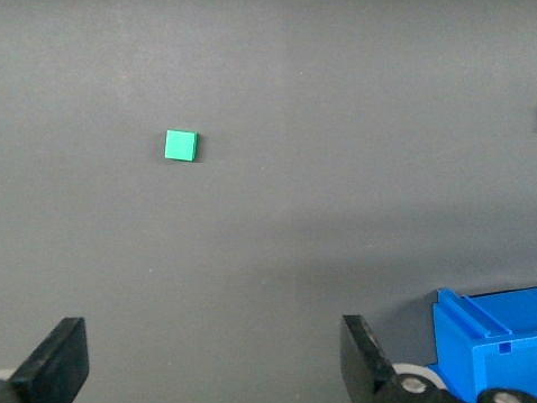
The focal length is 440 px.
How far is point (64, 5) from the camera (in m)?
0.56
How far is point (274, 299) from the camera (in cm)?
62.1
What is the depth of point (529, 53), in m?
0.57
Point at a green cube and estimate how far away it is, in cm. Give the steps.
Pixel: (181, 146)
Edges: (165, 144), (198, 147)
Size in the image = sqrt((198 - 165)^2 + (147 - 144)^2) = 33 px
Real size ≈ 4.2 cm
Distance from the camera = focal length * real size / size in the image = 440 * 4.2 / 33 = 56.0 cm
